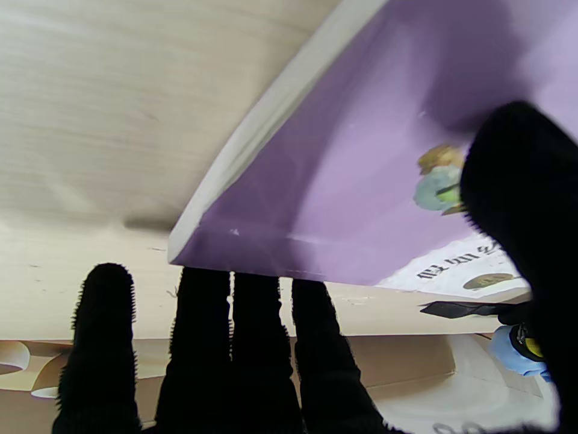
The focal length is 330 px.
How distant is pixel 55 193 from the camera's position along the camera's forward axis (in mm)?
113

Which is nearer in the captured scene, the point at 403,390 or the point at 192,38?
the point at 192,38

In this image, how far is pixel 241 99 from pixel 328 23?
1.07 inches

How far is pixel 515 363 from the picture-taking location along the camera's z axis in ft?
1.252

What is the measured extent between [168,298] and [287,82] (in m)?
0.222

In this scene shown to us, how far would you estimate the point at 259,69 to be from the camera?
0.074 meters

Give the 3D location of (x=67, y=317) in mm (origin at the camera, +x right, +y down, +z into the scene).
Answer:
(-205, 93, 300)

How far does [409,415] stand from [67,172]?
2.101ft

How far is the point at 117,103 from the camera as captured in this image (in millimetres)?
80

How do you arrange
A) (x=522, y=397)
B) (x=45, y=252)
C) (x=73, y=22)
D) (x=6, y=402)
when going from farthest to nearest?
(x=522, y=397)
(x=6, y=402)
(x=45, y=252)
(x=73, y=22)

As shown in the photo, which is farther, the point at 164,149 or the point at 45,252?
the point at 45,252

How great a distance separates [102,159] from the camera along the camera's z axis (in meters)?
0.098

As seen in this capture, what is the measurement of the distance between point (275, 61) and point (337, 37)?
0.015m

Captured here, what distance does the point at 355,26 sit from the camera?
0.201 ft

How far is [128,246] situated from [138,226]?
2.5 cm

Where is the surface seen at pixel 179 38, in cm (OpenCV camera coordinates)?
(-2.2, -3.6, 6.6)

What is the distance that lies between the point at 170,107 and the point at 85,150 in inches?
1.30

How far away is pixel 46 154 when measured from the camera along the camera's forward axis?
0.311 ft

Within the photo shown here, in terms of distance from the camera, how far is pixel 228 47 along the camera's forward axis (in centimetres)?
6.8

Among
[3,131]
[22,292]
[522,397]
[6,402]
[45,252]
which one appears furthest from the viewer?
[522,397]

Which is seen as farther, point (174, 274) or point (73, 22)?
point (174, 274)

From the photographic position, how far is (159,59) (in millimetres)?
70

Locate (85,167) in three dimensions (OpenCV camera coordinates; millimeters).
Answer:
(-63, -15, 102)
